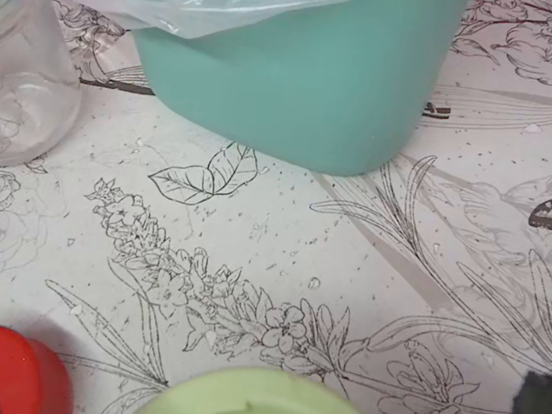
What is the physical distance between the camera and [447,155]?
1.076 ft

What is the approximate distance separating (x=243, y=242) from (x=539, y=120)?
0.205m

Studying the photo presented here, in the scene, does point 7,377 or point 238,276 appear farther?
point 238,276

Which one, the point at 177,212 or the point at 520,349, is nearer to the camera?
the point at 520,349

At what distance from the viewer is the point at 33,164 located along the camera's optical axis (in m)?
0.321

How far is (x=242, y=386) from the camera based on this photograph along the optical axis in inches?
5.06

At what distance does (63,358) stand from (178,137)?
5.22 inches

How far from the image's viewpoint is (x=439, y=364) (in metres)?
0.268

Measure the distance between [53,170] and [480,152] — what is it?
0.857ft

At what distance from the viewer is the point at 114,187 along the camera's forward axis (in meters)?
0.313

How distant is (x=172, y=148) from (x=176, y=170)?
0.64 inches

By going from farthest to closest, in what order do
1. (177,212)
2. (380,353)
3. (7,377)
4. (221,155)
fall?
(221,155) → (177,212) → (380,353) → (7,377)

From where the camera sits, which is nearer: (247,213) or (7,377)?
(7,377)

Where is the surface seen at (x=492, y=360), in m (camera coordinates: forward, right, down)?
(0.270, 0.102, 0.065)

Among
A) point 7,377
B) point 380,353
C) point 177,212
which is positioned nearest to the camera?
point 7,377

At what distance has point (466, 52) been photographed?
37.2cm

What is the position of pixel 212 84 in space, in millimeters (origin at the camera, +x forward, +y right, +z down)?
(280, -35, -63)

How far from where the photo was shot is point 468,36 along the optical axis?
1.251 ft

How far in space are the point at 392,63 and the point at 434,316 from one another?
0.123 metres

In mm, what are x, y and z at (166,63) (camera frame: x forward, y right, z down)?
(289, -63, -77)

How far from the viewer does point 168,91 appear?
12.48 inches

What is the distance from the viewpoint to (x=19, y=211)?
0.304m

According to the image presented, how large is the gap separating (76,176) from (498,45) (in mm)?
302
